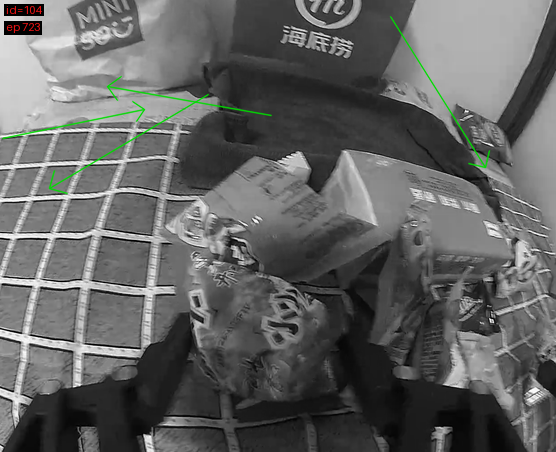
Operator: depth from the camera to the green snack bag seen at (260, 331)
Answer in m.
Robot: Approximately 0.091 metres.
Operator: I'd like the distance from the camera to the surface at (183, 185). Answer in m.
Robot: Approximately 0.205 metres.
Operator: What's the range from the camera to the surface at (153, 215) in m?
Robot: Approximately 0.182 metres.
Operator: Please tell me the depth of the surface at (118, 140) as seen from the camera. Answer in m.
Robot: Approximately 0.216 metres.
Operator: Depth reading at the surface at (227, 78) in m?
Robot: Approximately 0.283 metres.
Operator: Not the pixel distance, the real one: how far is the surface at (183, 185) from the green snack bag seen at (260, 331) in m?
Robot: Approximately 0.150 metres.
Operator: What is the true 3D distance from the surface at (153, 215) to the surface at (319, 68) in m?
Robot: Approximately 0.305 metres.
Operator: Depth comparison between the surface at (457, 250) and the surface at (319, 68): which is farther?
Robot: The surface at (319, 68).
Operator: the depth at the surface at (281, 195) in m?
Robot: Approximately 0.130 metres.
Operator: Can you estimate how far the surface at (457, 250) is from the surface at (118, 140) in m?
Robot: Approximately 0.288 metres.
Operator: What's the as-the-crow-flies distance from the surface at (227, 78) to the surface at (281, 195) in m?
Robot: Approximately 0.228 metres.
